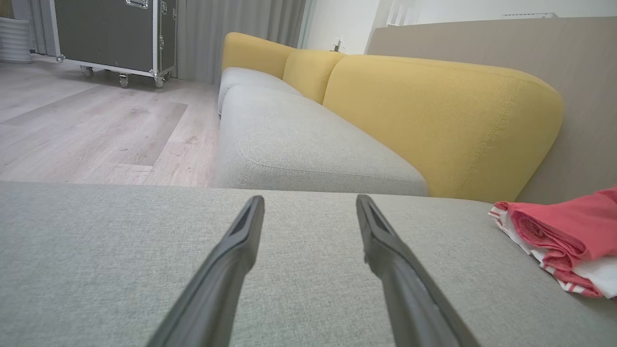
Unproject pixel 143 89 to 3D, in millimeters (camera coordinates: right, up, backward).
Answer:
(-1448, 828, -2031)

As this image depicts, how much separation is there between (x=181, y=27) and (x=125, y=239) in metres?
3.445

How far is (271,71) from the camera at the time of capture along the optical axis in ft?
8.005

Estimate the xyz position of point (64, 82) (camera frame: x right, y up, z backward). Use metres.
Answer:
(-1.875, 0.786, -1.717)

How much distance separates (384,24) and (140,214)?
1.909 meters

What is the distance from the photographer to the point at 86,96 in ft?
5.053

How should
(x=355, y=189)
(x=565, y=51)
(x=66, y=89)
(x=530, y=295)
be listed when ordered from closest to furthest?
(x=530, y=295), (x=355, y=189), (x=565, y=51), (x=66, y=89)

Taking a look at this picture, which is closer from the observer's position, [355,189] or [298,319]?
[298,319]

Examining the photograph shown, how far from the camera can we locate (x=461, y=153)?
2.117ft

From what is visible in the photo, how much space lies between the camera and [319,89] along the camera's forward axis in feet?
5.150

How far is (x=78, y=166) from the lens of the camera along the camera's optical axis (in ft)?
2.805

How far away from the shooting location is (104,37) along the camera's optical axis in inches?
68.26

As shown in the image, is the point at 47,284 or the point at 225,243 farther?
the point at 47,284

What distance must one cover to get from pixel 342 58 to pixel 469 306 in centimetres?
154.1

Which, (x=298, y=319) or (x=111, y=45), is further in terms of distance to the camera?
(x=111, y=45)

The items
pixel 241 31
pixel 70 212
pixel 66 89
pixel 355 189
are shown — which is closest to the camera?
pixel 70 212

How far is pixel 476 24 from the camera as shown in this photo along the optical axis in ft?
3.062

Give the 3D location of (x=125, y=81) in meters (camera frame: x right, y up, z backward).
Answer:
(-1.545, 0.865, -1.936)

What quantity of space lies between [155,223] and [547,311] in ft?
1.252

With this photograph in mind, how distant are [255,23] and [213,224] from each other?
3460 millimetres

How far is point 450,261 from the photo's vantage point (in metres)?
0.249

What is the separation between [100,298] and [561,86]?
1092 mm

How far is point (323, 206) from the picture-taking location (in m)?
0.309
